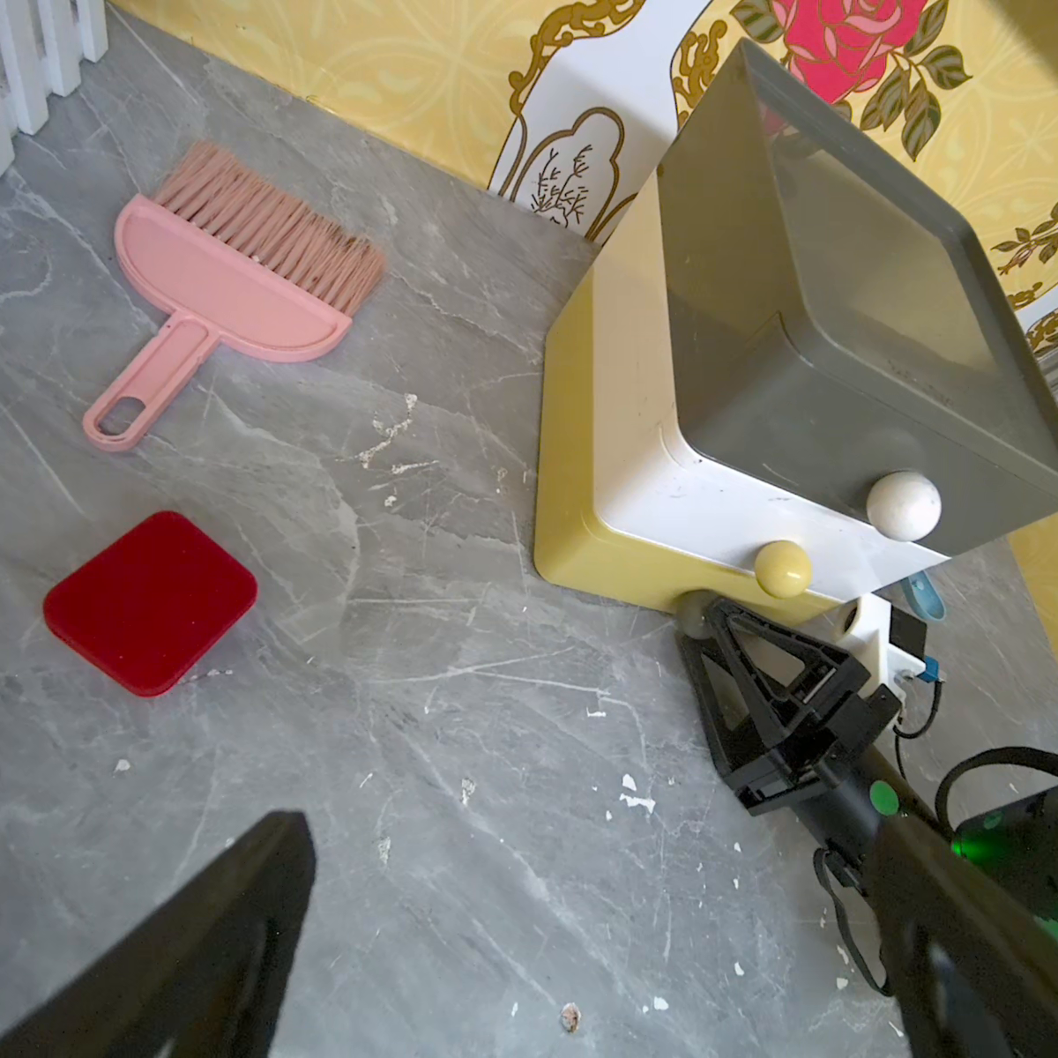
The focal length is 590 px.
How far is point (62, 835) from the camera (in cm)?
21.3
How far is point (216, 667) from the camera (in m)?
0.258
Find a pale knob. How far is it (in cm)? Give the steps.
Pixel: (901, 497)
Endpoints: (904, 471), (904, 540)
Size in pixels = 540 - 471 = 69 px
Real size ≈ 2.8 cm
Depth = focal length * real size / size in pixels = 590 * 2.8 / 69 = 23.9 cm
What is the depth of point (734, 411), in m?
0.236
